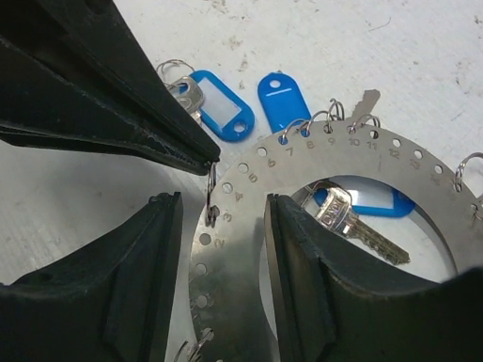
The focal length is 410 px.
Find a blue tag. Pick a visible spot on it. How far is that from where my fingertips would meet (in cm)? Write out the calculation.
Where the fingertips would meet: pixel (222, 202), depth: about 14.9 cm
Blue tag: pixel (282, 101), depth: about 21.6 cm
Ahead = object depth - fingertip depth = 21.6 - 14.9 = 6.7 cm
Right of the fingertips: about 3.0 cm
Down from the fingertips: about -4.5 cm
Distance = sqrt(ahead^2 + right^2 + down^2) = sqrt(6.7^2 + 3.0^2 + (-4.5)^2) = 8.6 cm
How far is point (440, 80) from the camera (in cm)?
22.0
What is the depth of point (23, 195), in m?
0.200
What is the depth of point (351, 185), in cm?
19.1
